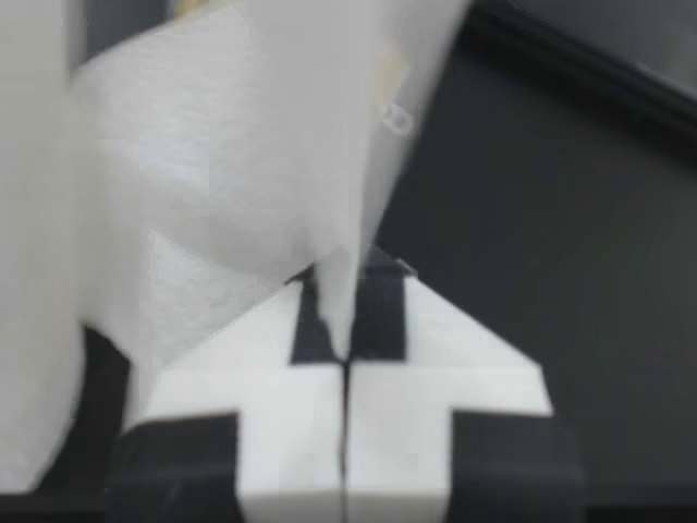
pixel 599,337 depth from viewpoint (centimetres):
35.7
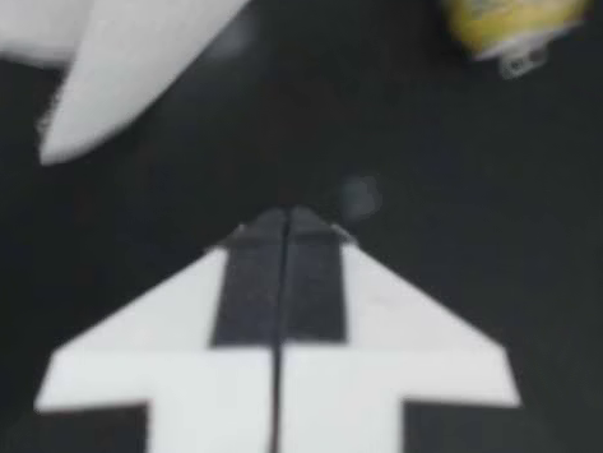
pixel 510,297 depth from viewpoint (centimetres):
47.5
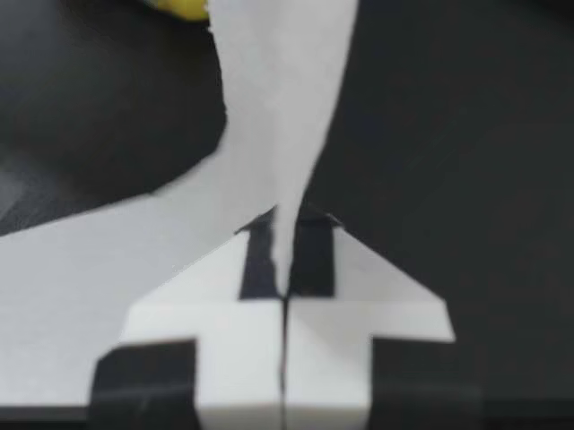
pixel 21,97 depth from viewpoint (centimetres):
29.7
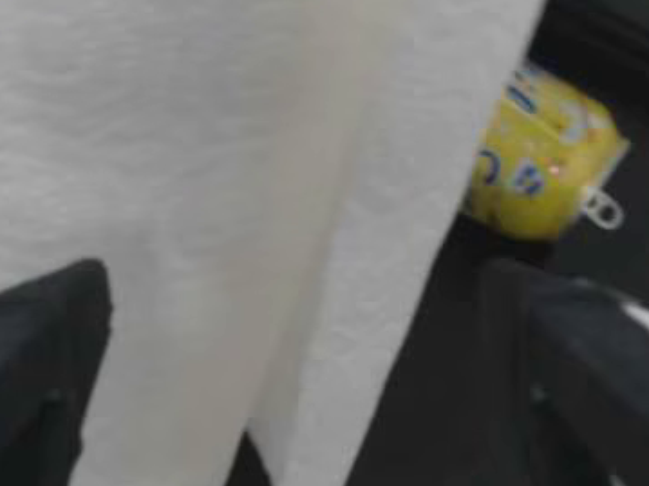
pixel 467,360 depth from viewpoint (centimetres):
43.3
